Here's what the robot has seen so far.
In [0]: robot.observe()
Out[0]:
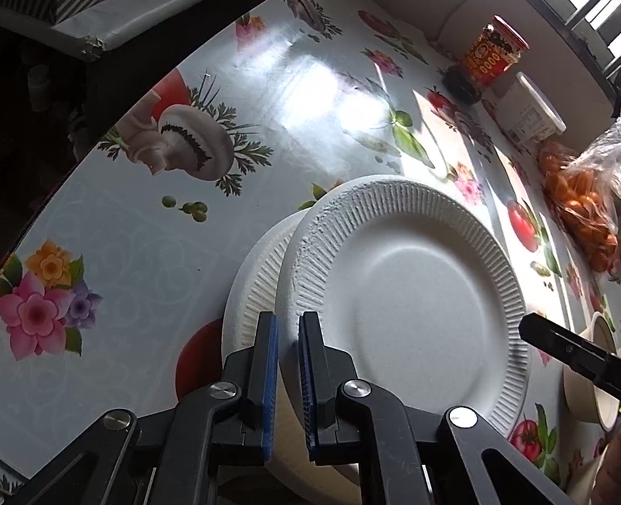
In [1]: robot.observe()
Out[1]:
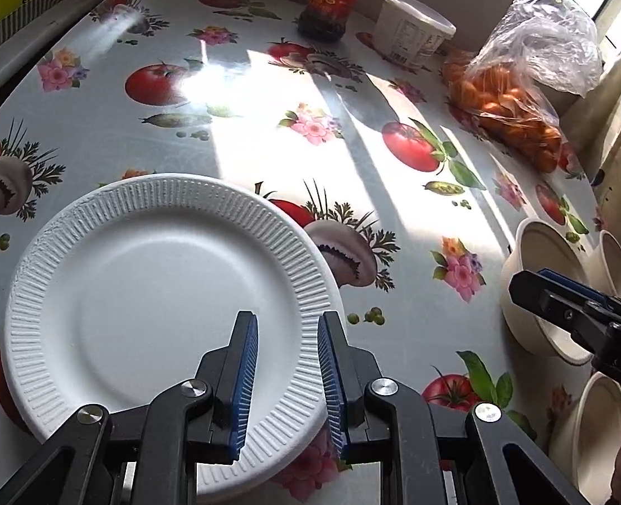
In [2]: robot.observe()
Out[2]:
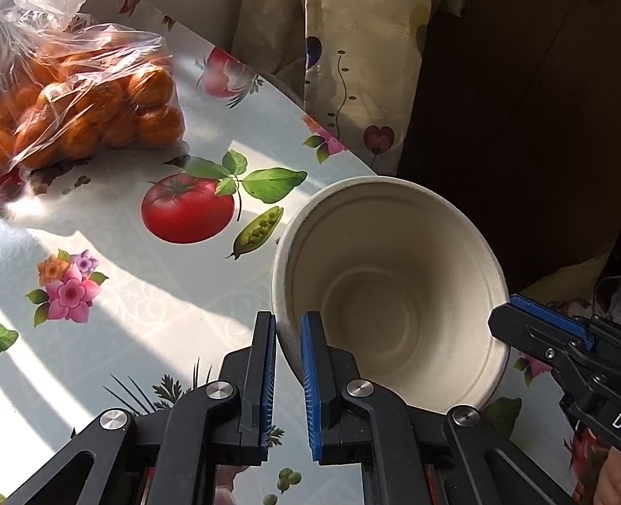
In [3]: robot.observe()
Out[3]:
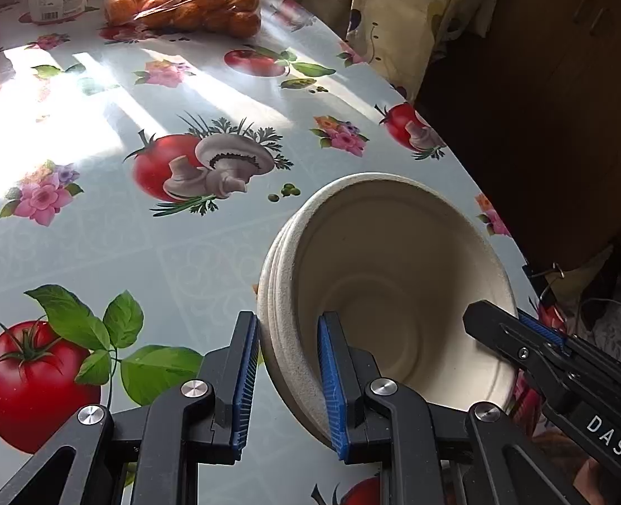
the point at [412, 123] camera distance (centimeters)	34.4
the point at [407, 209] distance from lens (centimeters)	16.8
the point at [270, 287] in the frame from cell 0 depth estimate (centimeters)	15.4
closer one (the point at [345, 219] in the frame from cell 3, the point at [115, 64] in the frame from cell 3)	point at [345, 219] in the frame from cell 3
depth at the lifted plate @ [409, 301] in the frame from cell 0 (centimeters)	17.5
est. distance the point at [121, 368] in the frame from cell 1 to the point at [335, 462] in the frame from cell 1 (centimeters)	12.3
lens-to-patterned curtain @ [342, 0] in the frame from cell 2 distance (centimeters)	31.6
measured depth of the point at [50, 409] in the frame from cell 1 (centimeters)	10.5
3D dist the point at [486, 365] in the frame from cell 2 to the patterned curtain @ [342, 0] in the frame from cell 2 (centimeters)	38.6
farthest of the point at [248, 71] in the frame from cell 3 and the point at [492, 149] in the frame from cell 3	point at [492, 149] in the frame from cell 3
